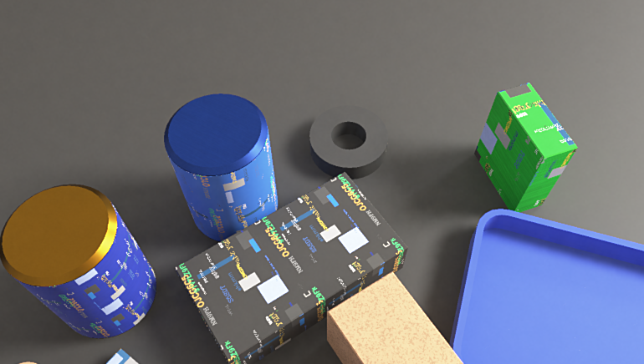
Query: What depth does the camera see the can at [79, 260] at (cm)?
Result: about 34.9 centimetres
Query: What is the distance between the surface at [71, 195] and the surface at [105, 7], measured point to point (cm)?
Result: about 34.3 centimetres
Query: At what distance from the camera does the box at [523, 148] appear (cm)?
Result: about 44.3 centimetres
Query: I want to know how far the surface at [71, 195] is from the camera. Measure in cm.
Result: about 37.5 centimetres
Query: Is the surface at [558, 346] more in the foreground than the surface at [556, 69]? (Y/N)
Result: Y
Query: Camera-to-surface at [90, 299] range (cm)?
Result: about 37.3 centimetres
